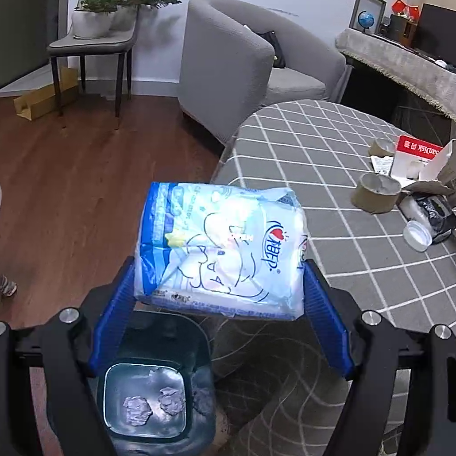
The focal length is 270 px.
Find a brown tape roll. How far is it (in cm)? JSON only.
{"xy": [377, 192], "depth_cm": 21.0}
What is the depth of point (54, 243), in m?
0.712
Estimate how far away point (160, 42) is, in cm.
143.1
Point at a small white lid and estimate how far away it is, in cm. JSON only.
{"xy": [416, 234], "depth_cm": 19.8}
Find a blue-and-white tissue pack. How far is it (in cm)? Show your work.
Location: (225, 250)
Opposite edges: (136, 245), (304, 255)
Apparent size = √((304 - 136)² + (255 - 245)²) = 168 px
True size ≈ 6.9 cm
Distance = focal length × true size / apparent size = 270 × 6.9 / 168 = 11.1 cm
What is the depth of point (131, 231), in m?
0.810
